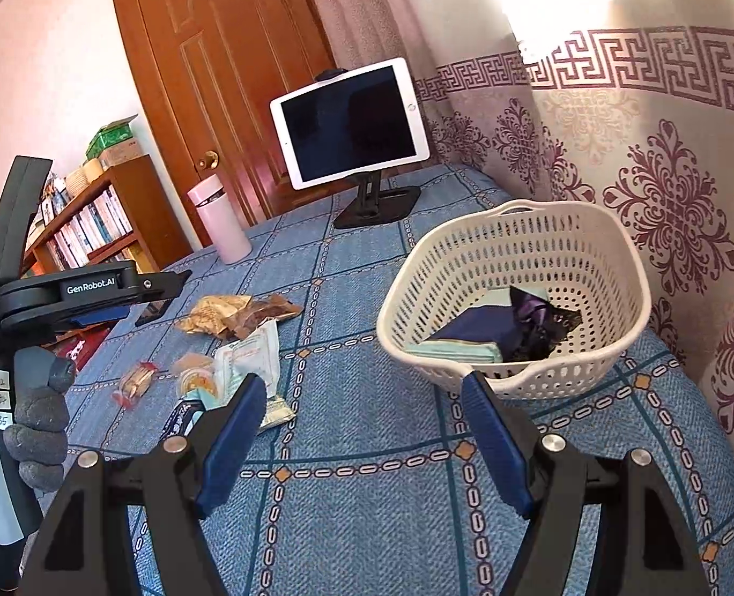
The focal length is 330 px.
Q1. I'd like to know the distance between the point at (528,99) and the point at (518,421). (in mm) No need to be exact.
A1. 424

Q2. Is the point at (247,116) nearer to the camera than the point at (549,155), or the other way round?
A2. point at (549,155)

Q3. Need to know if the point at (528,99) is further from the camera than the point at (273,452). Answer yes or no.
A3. Yes

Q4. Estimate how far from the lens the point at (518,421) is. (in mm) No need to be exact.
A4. 81

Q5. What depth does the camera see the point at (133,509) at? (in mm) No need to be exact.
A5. 188

